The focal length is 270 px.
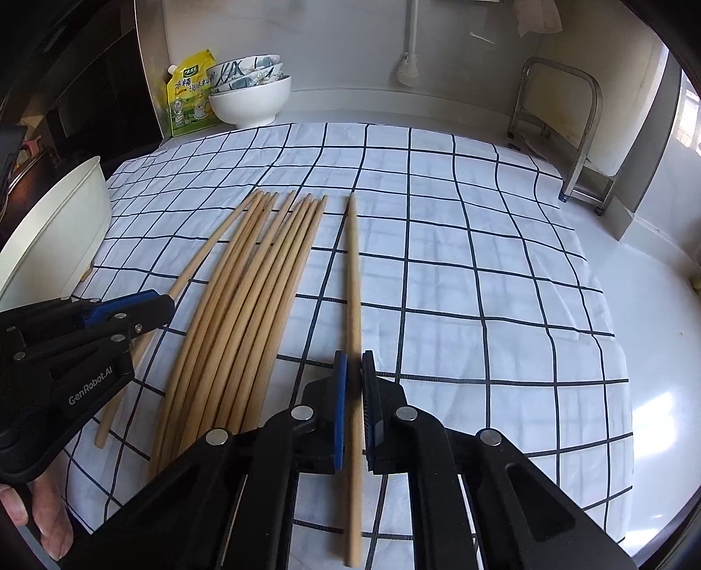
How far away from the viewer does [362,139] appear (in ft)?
0.833

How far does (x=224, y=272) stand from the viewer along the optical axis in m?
0.159

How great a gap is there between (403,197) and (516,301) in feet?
0.408

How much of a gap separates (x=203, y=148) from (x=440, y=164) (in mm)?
305

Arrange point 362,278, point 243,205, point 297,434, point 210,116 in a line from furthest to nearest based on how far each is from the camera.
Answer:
point 210,116 > point 243,205 > point 362,278 > point 297,434

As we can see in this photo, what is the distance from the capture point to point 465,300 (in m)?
0.150

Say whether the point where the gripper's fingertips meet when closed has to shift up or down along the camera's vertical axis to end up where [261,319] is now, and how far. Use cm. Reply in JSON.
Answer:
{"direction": "up", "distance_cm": 2.5}

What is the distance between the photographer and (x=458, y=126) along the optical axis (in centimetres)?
35.3

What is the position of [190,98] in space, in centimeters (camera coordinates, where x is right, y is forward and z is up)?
(-31.9, 34.8, 39.7)

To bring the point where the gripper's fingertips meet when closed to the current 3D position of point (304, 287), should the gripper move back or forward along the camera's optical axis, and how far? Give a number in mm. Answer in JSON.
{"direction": "forward", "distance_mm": 28}

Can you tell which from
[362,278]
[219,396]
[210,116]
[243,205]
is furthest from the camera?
[210,116]

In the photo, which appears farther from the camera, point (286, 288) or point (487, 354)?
point (286, 288)

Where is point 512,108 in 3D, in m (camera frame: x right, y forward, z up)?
(0.279, 0.316, 0.332)

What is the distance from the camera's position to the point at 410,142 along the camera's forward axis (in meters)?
0.244

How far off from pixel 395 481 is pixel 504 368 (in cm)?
8.0

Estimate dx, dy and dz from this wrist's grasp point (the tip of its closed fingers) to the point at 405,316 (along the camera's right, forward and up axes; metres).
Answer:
(0.028, 0.016, 0.027)

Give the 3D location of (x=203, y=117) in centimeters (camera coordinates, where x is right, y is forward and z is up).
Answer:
(-29.0, 37.5, 35.4)

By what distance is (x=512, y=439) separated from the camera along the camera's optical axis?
0.101m

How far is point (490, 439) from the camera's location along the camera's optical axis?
62 mm

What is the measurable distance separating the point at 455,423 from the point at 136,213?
351 millimetres

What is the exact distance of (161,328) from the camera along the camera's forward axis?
0.140 metres

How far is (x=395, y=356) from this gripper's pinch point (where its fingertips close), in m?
0.022

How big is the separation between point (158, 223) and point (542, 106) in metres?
0.508

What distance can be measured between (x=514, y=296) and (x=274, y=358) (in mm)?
148

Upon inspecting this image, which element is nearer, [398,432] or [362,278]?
[398,432]

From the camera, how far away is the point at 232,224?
195 millimetres

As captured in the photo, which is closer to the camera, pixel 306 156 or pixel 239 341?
pixel 239 341
